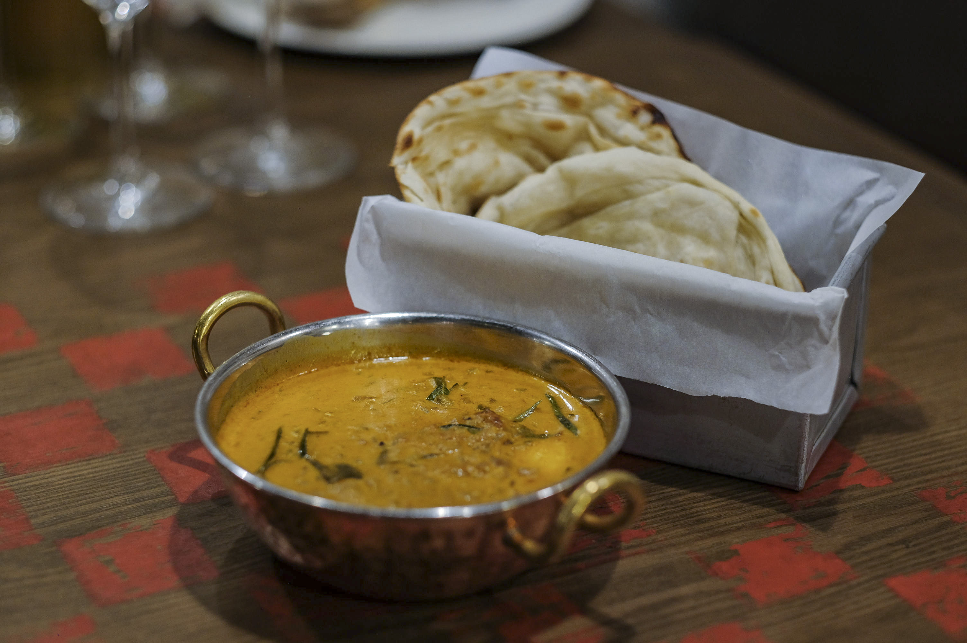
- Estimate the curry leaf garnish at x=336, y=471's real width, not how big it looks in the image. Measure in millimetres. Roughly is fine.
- Looks like 7 millimeters.
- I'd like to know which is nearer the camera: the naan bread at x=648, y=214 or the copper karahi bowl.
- The copper karahi bowl is closer to the camera.
